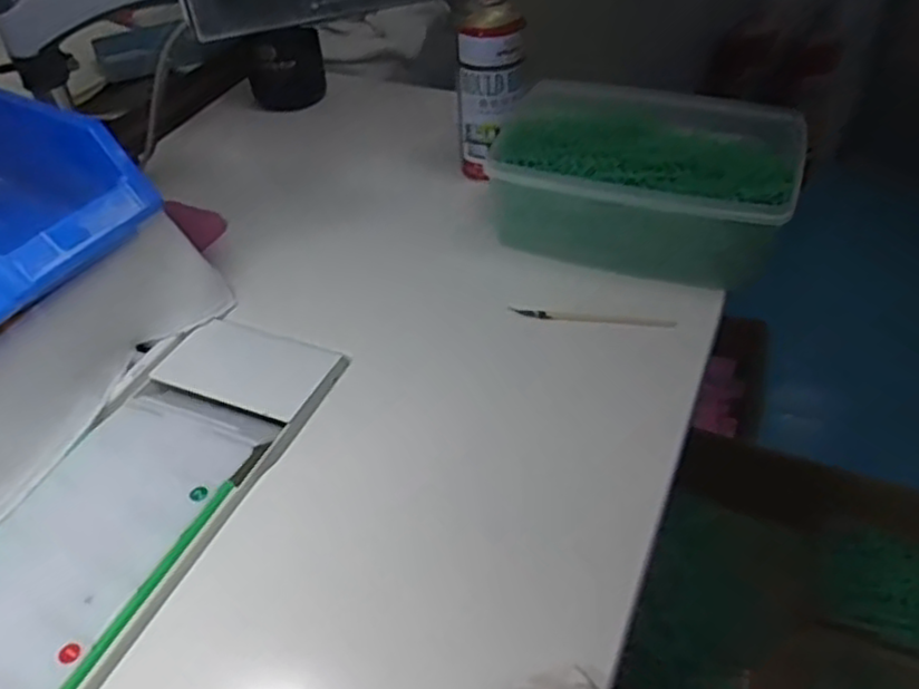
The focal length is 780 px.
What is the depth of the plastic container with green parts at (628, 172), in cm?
70.2
